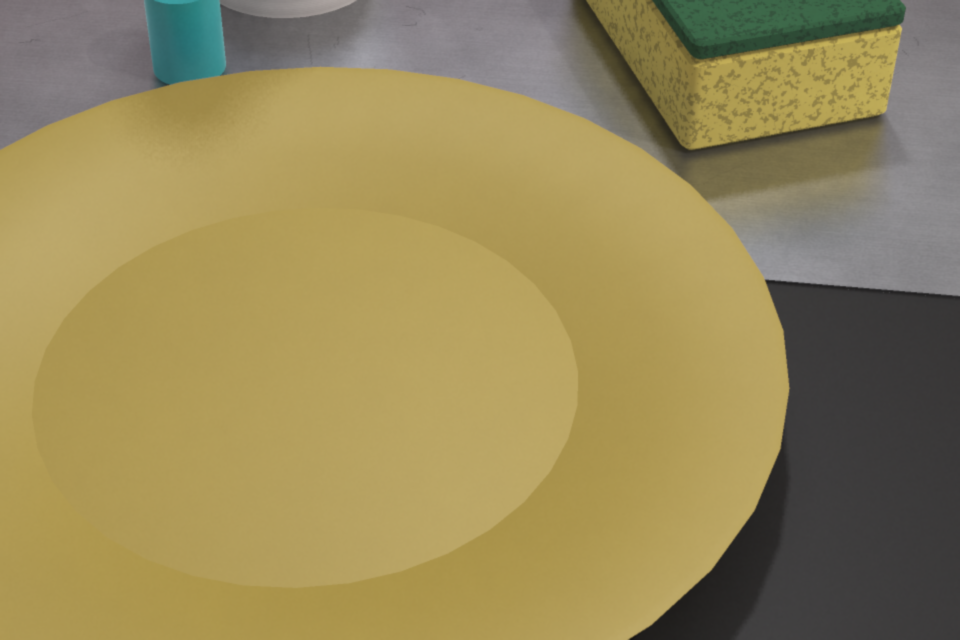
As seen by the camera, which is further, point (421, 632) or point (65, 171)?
point (65, 171)

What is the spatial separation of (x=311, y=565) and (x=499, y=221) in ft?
0.414

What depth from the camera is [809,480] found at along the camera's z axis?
1.405 feet

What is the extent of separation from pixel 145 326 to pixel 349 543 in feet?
0.300

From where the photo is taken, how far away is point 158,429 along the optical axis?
17.01 inches

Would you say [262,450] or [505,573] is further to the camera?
[262,450]

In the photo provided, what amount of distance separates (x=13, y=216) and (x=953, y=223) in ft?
0.840

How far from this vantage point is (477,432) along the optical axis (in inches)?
17.02

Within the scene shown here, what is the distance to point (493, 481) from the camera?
0.420 metres

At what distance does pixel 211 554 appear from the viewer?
40.3 cm

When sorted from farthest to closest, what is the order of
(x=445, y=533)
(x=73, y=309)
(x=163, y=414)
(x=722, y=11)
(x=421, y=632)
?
1. (x=722, y=11)
2. (x=73, y=309)
3. (x=163, y=414)
4. (x=445, y=533)
5. (x=421, y=632)

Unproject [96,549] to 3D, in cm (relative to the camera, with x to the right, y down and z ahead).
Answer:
(-8.6, 5.1, 40.2)

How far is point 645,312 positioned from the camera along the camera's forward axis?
45.5 cm

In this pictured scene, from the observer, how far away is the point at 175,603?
38.8cm

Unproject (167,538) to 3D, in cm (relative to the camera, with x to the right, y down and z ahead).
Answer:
(-7.1, 4.9, 40.7)

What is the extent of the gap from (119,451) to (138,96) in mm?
128

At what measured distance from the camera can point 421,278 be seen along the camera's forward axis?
47.4cm

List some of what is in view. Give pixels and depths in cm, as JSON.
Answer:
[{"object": "plate", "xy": [367, 368], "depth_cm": 44.8}]
